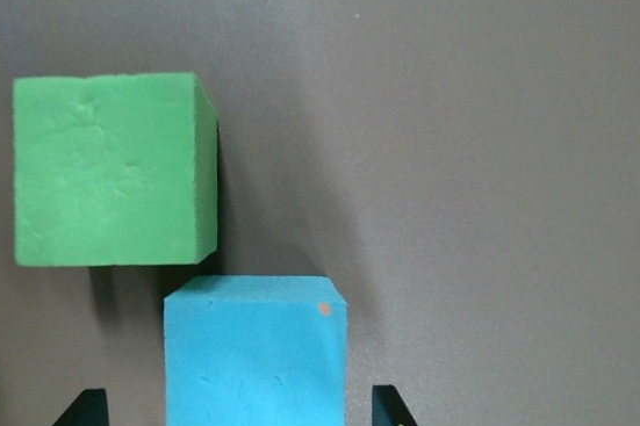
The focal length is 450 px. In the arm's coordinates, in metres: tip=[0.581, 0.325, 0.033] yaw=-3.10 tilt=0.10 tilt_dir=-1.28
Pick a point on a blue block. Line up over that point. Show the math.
Blue block: pixel (256, 381)
Going straight down, the gripper lands at: (241, 392)
Gap right in the image ≈ 0.007 m
Gap up in the image ≈ 0.013 m
Image right, in the arm's axes = (cos(yaw), sin(yaw)) = (cos(-3.10), sin(-3.10)) = (-0.999, -0.042)
Image up, in the arm's axes = (-sin(yaw), cos(yaw)) = (0.042, -0.999)
Move = gap right × image right + gap up × image up = 0.007 × (-0.999, -0.042) + 0.013 × (0.042, -0.999) = (-0.006, -0.013) m
New position = tip + move = (0.581, 0.325) + (-0.006, -0.013) = (0.575, 0.312) m
Length of the move = √((-0.006)² + (-0.013)²) = 0.014 m
Already lined up (within 0.02 m)? 0.014 < 0.02, so yes
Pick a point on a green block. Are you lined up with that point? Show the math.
Green block: pixel (114, 168)
Going straight down, the gripper lands at: (241, 392)
Gap right in the image ≈ -0.037 m
Gap up in the image ≈ 0.080 m
Image right, in the arm's axes = (cos(yaw), sin(yaw)) = (cos(-3.10), sin(-3.10)) = (-0.999, -0.042)
Image up, in the arm's axes = (-sin(yaw), cos(yaw)) = (0.042, -0.999)
Move = gap right × image right + gap up × image up = -0.037 × (-0.999, -0.042) + 0.080 × (0.042, -0.999) = (0.040, -0.078) m
New position = tip + move = (0.581, 0.325) + (0.040, -0.078) = (0.621, 0.247) m
Length of the move = √(0.040² + (-0.078)²) = 0.088 m
Lined up (within 0.02 m)? 0.088 ≥ 0.02, so no
